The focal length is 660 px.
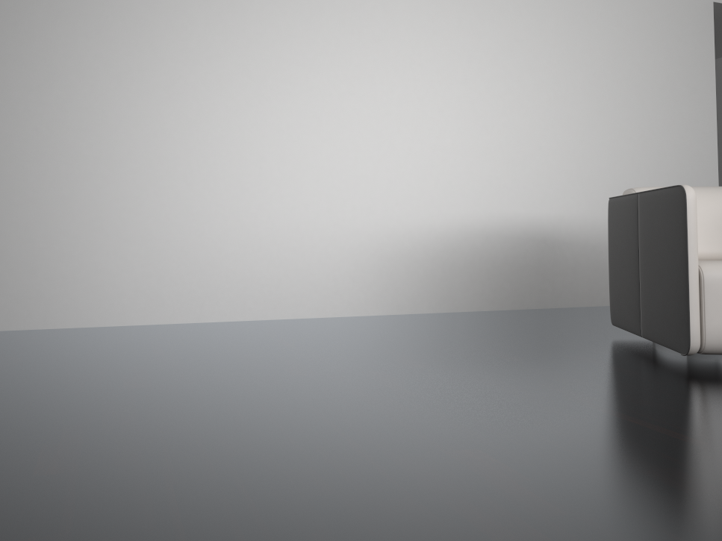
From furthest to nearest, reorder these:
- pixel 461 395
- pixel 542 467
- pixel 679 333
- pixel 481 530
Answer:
1. pixel 679 333
2. pixel 461 395
3. pixel 542 467
4. pixel 481 530

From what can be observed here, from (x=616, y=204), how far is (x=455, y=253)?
124cm

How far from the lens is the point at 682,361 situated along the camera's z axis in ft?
8.37

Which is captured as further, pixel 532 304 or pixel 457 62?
pixel 532 304

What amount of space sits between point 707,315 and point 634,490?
1.31 metres

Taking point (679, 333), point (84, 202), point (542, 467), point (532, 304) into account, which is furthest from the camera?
point (532, 304)

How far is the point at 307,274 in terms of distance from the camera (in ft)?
12.4

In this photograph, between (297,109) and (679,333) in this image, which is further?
(297,109)

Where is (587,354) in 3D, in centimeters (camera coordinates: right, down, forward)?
(91, 33, 270)

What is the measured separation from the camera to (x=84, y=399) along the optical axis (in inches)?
75.5

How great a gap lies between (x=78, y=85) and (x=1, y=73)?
0.35 metres

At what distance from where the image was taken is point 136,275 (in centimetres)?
345

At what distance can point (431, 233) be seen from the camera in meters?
4.06

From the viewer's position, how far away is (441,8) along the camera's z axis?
4.01 metres

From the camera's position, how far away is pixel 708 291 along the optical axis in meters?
2.34

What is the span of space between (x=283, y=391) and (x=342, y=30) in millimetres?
2503

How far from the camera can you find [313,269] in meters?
3.79

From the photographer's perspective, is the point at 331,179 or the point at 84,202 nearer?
the point at 84,202

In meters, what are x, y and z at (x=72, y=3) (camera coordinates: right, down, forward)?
(-1.49, -1.38, 3.25)

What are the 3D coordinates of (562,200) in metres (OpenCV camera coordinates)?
(1.35, -0.47, 4.40)

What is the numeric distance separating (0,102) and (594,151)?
11.9 feet

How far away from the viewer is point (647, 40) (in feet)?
15.1

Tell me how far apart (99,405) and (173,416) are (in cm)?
25
